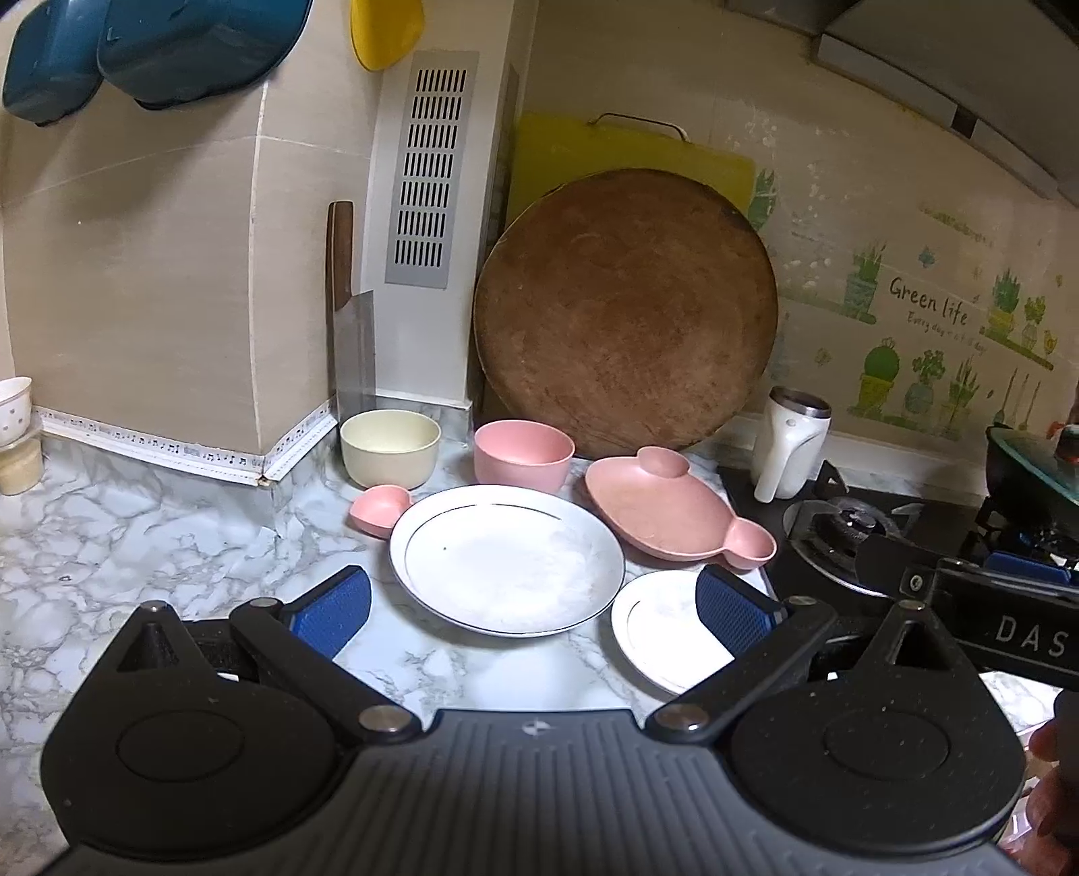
the white plate near (x=500, y=560)_width (inches): 7.9
est. distance the pink bowl near (x=526, y=442) to the white plate near (x=500, y=560) (inches): 7.7
farther from viewpoint the pink bear-shaped plate near (x=649, y=497) vs the white plate near (x=500, y=560): pink bear-shaped plate
the pink bowl near (x=526, y=442) camera range (inches): 24.4
